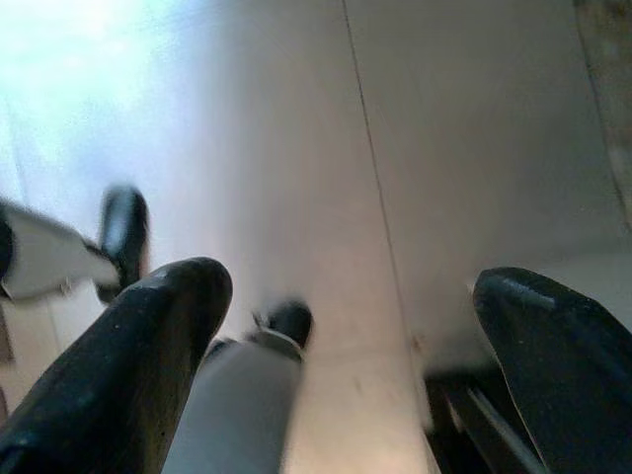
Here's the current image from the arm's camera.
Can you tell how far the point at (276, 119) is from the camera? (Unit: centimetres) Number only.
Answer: 60.4
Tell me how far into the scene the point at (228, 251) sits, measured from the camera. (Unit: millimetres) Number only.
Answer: 622
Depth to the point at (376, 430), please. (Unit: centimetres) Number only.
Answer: 62.9
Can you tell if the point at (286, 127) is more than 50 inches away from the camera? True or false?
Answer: False.
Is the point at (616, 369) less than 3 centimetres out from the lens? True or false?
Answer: False.
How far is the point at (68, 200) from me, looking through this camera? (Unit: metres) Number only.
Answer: 0.628
